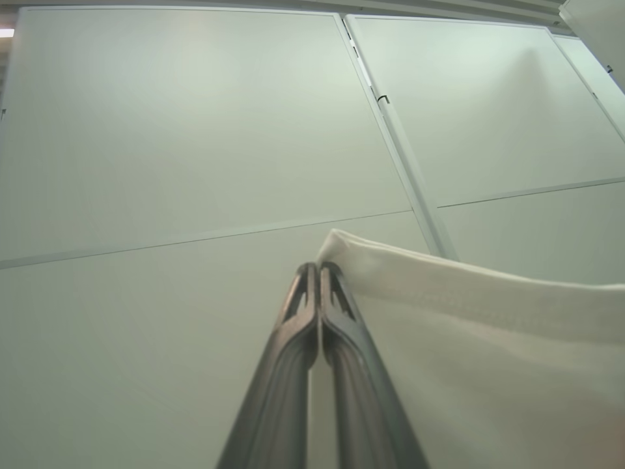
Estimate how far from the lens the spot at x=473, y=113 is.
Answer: Estimated at 79cm.
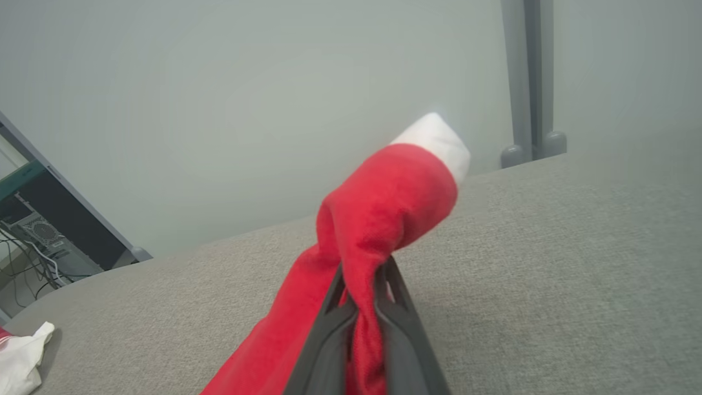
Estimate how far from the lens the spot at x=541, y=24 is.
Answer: Estimated at 47cm.
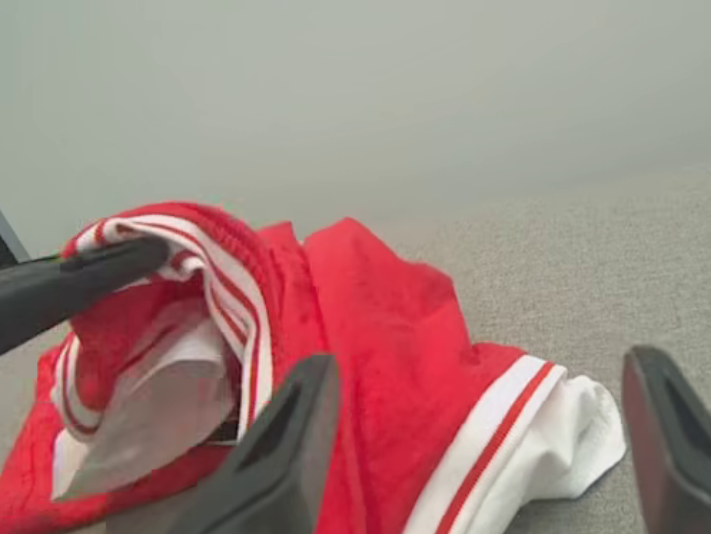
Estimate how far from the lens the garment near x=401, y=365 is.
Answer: Estimated at 22cm.
